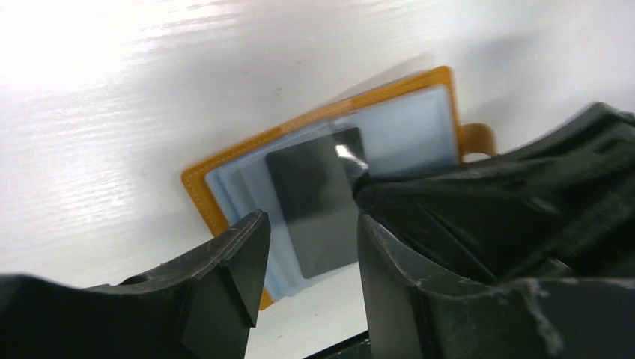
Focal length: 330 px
From the look of it, the spot at pixel (x=84, y=156) is 14.8 cm from the camera.
From the viewpoint of this photo, the spot at pixel (x=59, y=161) is 14.5 cm away.
The scene depth at the spot at pixel (x=174, y=120) is 15.6 cm.
